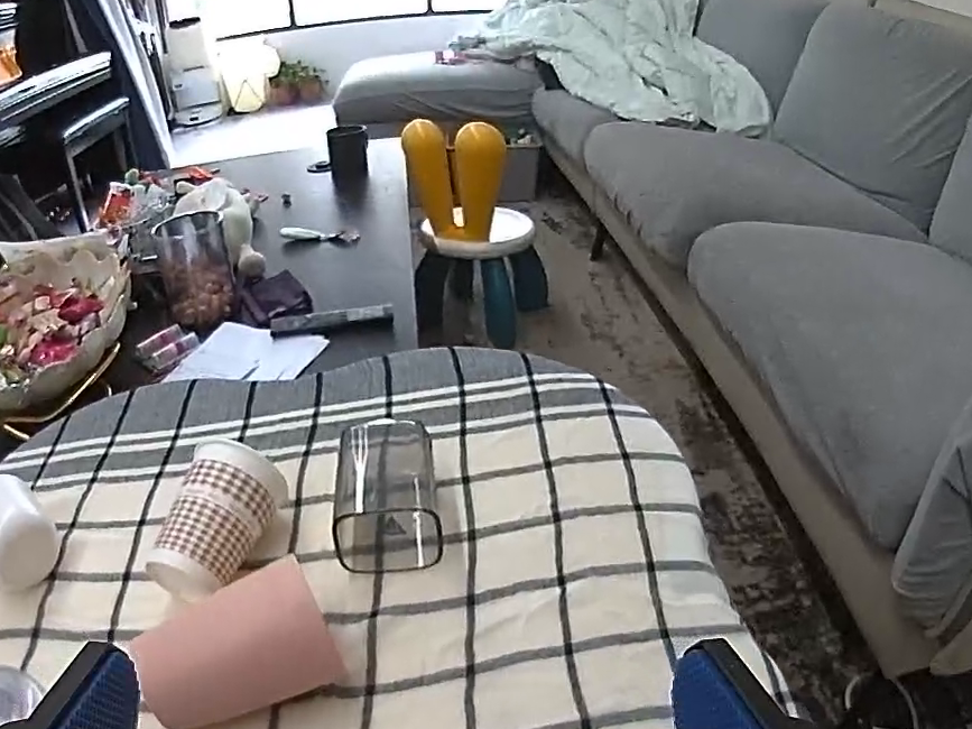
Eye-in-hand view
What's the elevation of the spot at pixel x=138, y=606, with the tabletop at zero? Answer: About 0.0 centimetres.
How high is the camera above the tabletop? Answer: About 33.7 centimetres.
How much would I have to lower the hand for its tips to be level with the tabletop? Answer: About 22.6 centimetres.
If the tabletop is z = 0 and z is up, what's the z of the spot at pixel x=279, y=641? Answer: About 5.5 centimetres.
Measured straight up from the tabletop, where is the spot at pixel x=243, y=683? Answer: About 3.8 centimetres.
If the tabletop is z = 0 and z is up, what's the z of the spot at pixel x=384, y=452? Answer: About 5.4 centimetres.
